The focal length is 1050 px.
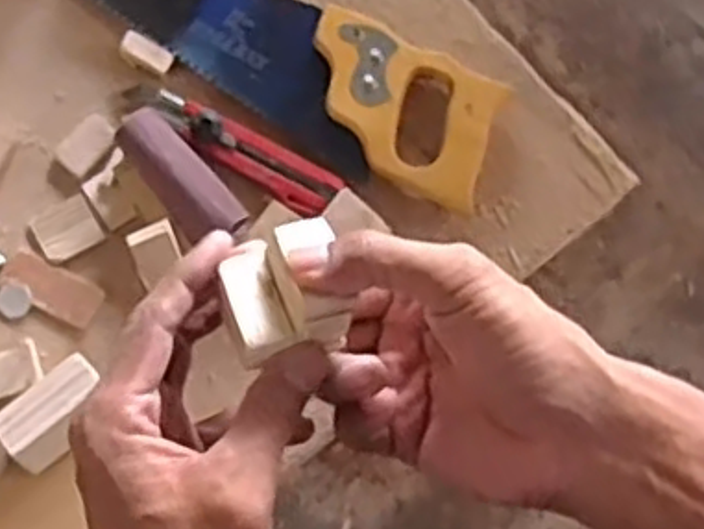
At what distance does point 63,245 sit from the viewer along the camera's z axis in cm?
67.5

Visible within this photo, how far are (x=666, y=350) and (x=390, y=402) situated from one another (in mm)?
1110

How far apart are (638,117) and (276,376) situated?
128.1cm

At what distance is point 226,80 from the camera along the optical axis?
27.81 inches

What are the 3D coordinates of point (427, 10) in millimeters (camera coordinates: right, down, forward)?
(53, -178, 726)

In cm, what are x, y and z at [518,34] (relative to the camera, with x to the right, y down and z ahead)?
(25.0, -34.8, 158.1)

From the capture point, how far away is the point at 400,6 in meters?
0.72

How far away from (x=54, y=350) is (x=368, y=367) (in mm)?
325

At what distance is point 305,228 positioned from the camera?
39.5 centimetres

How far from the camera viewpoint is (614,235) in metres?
1.50

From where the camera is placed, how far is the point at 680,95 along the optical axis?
156.3cm

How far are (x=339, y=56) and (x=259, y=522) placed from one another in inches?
15.71

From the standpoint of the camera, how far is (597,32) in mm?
1590

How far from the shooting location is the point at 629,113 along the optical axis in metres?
1.56

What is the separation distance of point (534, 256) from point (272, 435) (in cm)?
34.8

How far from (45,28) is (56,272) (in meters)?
0.18

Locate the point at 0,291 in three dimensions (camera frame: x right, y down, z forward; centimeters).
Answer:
(-22.8, 1.8, 66.5)

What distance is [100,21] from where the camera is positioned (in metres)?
0.72
